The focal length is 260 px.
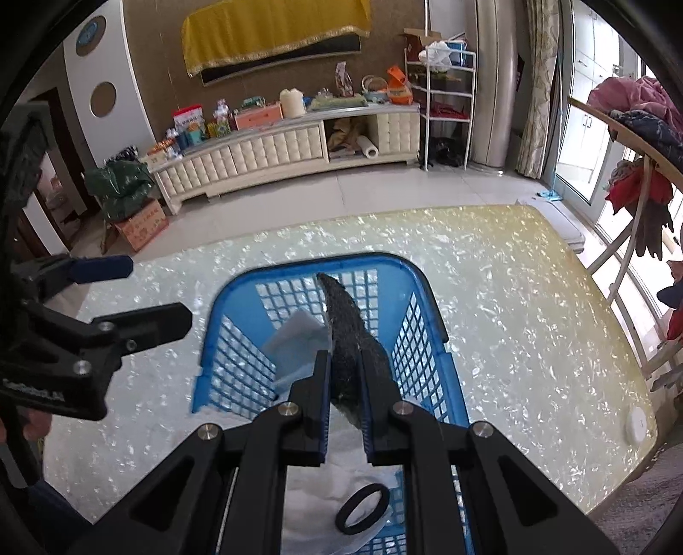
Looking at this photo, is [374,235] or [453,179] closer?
[374,235]

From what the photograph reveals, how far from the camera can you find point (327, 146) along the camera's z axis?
1.466 metres

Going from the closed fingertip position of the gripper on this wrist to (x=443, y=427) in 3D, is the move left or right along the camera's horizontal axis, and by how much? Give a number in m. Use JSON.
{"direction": "right", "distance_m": 0.030}

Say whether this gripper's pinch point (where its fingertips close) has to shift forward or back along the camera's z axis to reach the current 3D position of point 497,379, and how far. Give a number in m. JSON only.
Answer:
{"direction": "forward", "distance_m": 0.106}

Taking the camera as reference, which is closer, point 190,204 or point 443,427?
point 443,427

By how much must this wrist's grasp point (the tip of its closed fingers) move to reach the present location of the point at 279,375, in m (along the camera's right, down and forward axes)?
(-0.062, 0.044, 0.106)

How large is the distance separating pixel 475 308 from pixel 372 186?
1.228 meters

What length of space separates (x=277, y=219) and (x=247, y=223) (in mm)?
167

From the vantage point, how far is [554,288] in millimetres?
301

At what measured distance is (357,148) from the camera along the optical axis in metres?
1.497

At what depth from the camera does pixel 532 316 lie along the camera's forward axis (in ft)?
0.913

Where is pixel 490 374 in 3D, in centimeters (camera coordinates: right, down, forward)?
(15.8, 9.0, 24.1)

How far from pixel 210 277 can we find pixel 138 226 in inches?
54.26

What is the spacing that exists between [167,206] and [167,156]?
1.372 feet

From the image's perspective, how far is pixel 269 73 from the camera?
1.175m

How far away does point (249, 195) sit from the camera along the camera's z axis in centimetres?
145.7

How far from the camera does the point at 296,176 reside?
5.055ft

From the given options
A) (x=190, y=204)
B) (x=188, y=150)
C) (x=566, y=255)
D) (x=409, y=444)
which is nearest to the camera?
(x=409, y=444)

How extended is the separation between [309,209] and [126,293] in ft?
3.285

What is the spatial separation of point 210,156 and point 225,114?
0.274m

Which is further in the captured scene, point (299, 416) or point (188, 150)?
point (188, 150)

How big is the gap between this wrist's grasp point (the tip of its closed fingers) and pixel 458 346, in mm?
190

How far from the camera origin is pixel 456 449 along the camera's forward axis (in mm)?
62

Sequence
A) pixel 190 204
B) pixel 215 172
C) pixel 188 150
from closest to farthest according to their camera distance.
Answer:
pixel 188 150 < pixel 215 172 < pixel 190 204

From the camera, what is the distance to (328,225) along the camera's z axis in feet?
1.446

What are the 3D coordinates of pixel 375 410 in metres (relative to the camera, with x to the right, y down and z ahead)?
(0.010, 0.039, 0.079)

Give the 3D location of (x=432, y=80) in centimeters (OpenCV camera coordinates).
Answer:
(49.9, -118.0, 105.5)
